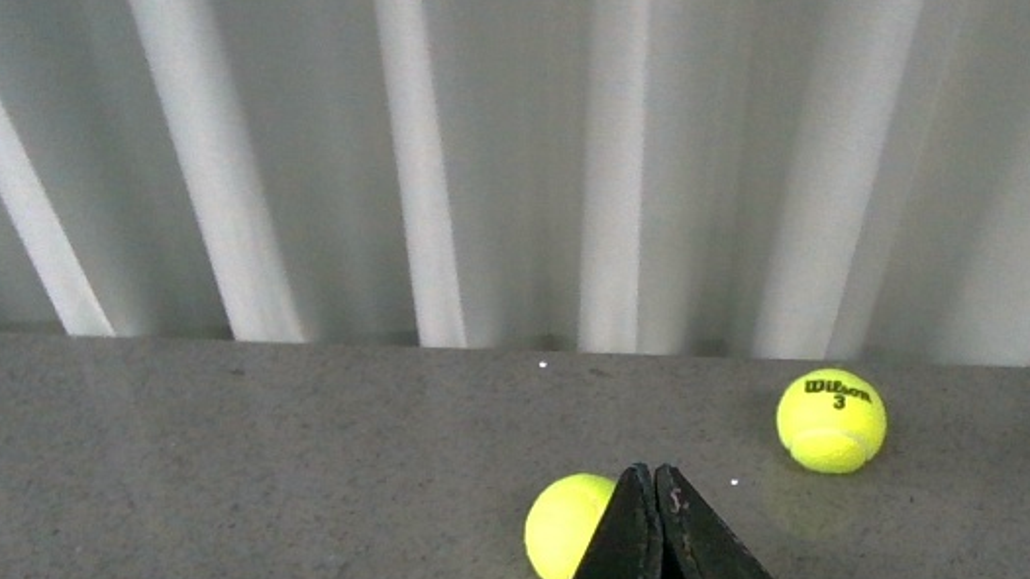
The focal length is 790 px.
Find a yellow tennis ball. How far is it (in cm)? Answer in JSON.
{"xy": [832, 419], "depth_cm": 49.9}
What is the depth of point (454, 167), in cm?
54.4
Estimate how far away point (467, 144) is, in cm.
54.0
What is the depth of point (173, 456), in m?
0.531
